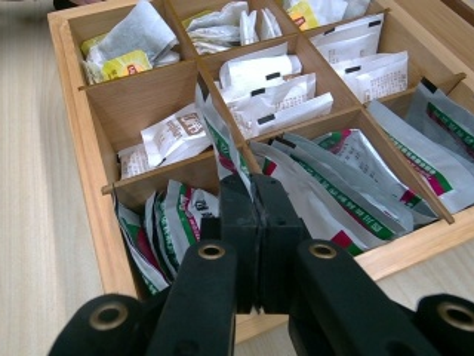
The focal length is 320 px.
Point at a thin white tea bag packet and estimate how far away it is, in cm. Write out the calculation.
Position in the image: (451, 181)
Edges: (393, 112), (470, 204)
Apparent span = √((470 − 393)² + (204 − 112)²) = 120 px
True span ≈ 5.5 cm
Distance = focal length × true span ÷ apparent span = 320 × 5.5 ÷ 120 = 14.7 cm
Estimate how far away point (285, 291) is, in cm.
7.9
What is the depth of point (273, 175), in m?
0.168
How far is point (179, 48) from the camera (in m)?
0.214
